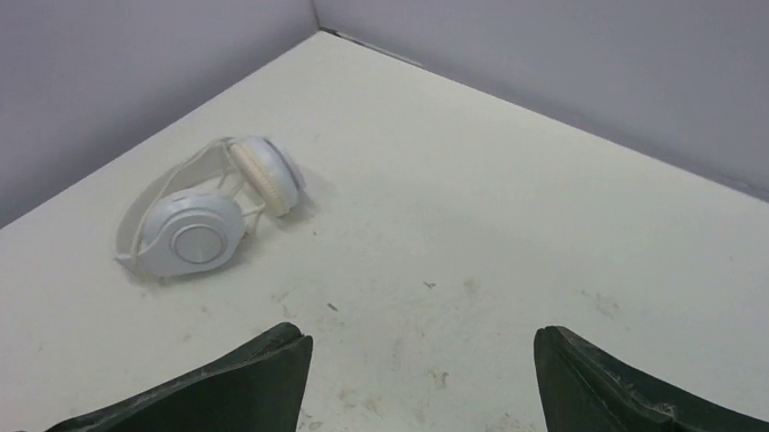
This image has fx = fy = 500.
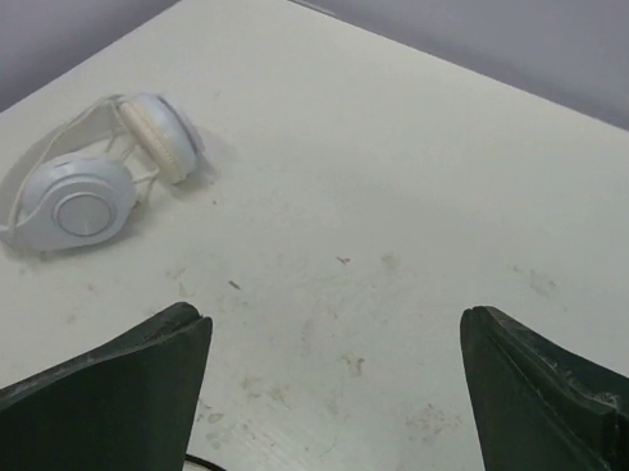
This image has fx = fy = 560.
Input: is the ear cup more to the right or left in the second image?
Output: left
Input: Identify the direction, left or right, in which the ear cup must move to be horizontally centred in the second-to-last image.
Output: right
